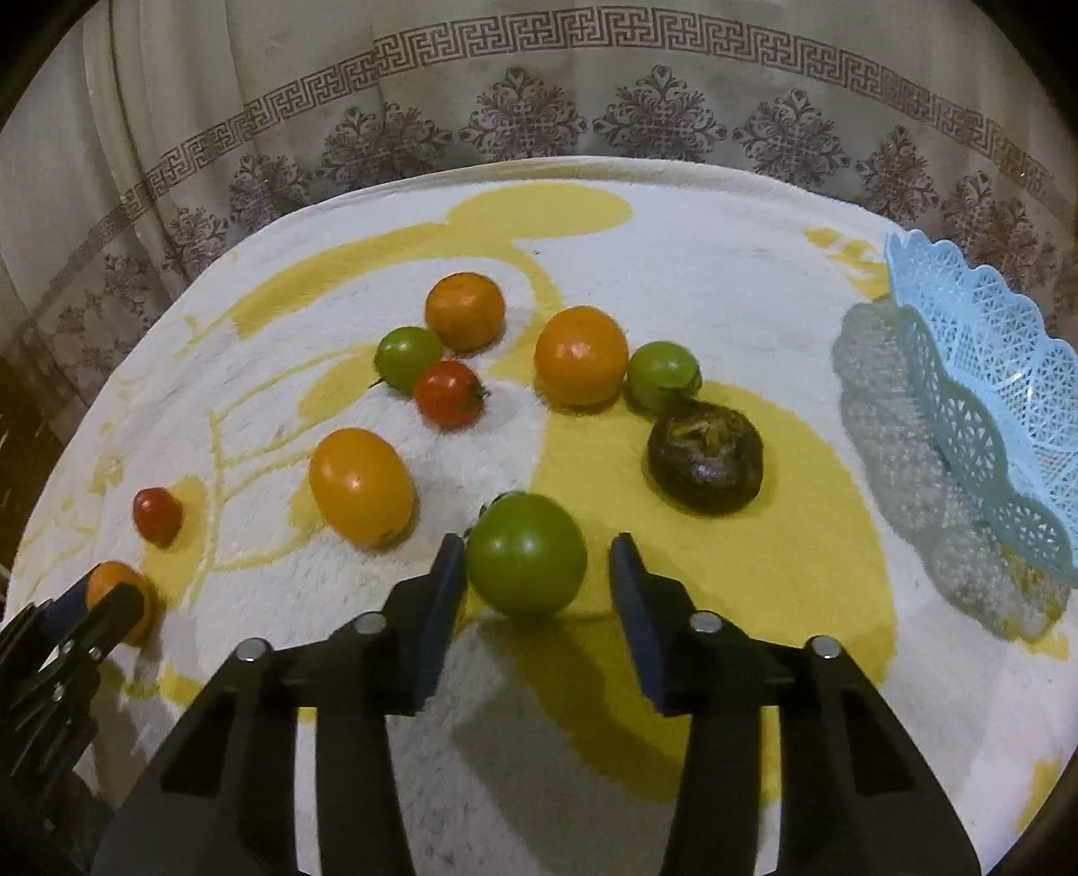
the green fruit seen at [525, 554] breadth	3 cm
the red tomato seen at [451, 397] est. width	3 cm
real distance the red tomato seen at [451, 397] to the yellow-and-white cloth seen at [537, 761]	13 cm
